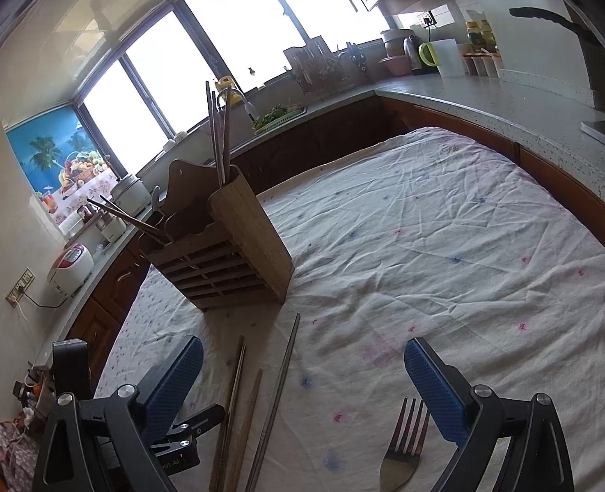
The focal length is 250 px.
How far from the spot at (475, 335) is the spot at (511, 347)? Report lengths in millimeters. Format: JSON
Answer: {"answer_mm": 32}
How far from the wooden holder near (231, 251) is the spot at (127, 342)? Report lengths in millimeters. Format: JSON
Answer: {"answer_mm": 354}
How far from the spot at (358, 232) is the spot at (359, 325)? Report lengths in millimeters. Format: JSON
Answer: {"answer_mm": 133}
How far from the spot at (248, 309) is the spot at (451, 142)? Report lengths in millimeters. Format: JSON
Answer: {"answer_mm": 432}
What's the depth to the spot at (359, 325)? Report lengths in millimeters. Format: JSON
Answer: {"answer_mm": 209}
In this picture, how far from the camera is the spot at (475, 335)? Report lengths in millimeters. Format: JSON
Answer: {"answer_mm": 148}
